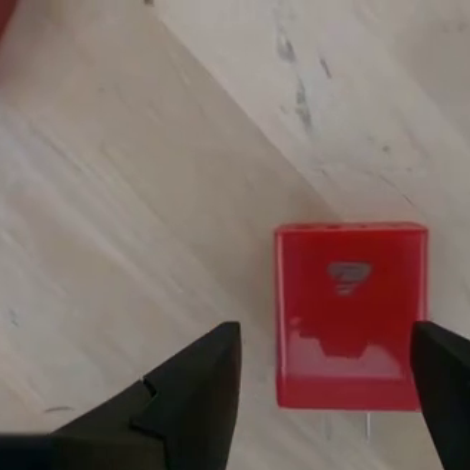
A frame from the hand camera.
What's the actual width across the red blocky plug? around 0.044 m
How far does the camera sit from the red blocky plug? around 0.135 m
